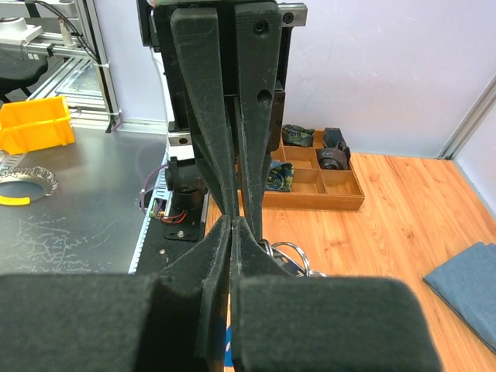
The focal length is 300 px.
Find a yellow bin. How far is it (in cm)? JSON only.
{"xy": [36, 124], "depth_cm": 72.0}
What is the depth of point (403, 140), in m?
0.924
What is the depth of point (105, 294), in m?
0.032
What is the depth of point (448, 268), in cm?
60.7
